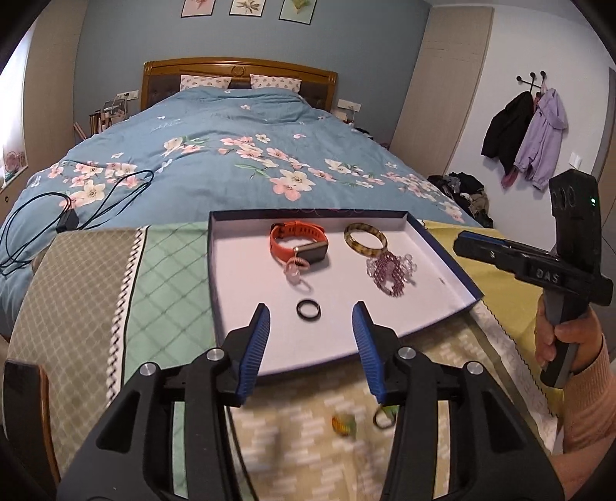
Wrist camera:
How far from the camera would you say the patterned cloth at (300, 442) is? About 12.3 cm
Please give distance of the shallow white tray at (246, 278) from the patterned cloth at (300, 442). About 16.0 cm
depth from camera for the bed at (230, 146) About 61.8 cm
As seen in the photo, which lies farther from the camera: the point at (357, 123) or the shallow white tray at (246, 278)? The point at (357, 123)
